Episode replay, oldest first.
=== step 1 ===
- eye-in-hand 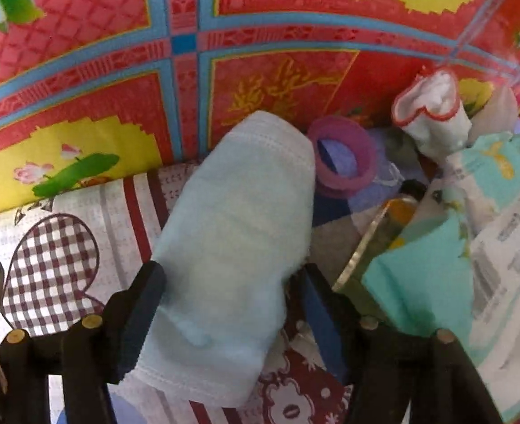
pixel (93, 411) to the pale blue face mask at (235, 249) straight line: 7.7 cm
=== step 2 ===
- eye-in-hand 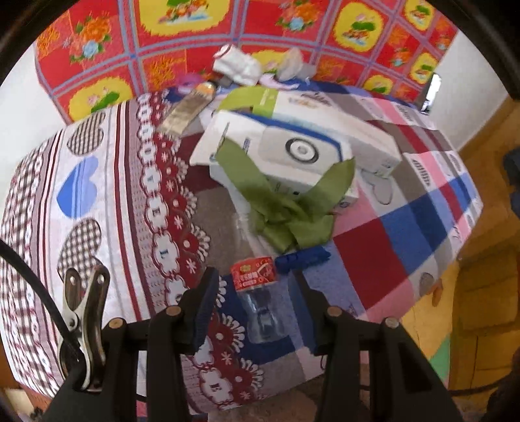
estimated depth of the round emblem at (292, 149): 18.0 cm
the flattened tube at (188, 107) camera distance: 22.7 cm
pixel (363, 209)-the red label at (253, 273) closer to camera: the red label at (253, 273)
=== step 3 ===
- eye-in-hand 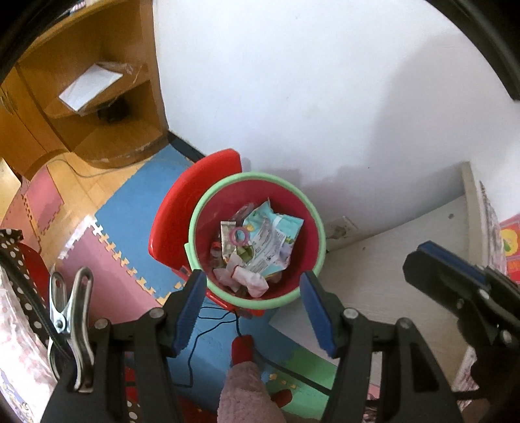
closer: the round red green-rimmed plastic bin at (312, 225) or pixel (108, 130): the round red green-rimmed plastic bin at (312, 225)
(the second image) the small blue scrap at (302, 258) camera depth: 17.2 cm
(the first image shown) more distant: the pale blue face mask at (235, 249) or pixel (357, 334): the pale blue face mask at (235, 249)
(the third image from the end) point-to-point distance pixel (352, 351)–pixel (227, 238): 6.2 cm
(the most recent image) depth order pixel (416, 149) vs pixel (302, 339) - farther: pixel (302, 339)
